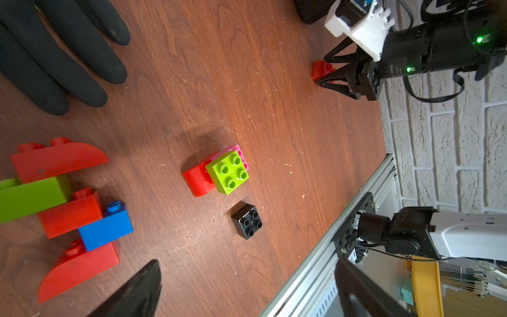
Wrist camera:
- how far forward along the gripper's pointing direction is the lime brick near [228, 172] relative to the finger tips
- 88 millimetres
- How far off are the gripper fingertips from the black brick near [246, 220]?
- 145 millimetres
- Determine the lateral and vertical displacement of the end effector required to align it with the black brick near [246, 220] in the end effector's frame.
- left 4 millimetres / down 85 millimetres
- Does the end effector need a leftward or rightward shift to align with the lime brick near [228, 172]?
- left
